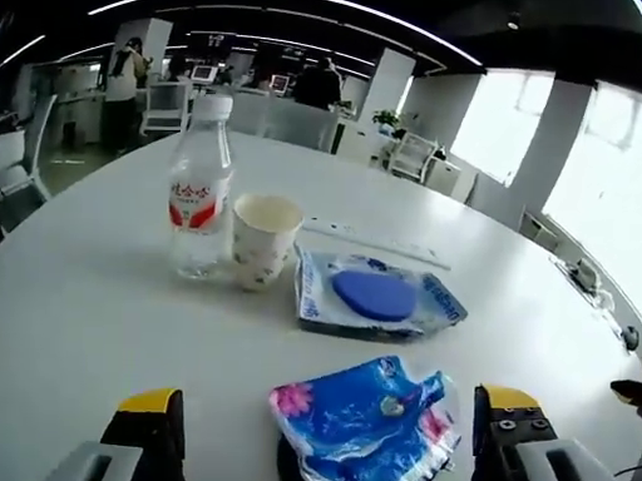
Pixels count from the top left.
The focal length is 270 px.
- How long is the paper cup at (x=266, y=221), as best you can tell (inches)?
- That's around 3.7in.
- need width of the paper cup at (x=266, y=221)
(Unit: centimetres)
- Somewhere near 5.3cm.
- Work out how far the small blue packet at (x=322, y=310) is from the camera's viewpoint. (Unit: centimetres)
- Depth: 26.2cm.
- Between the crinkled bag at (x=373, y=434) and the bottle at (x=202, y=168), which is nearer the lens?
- The crinkled bag, by the look of it.
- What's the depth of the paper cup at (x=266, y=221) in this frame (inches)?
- Roughly 10.6in from the viewpoint.
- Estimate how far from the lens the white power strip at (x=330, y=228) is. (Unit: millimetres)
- The depth is 415mm.
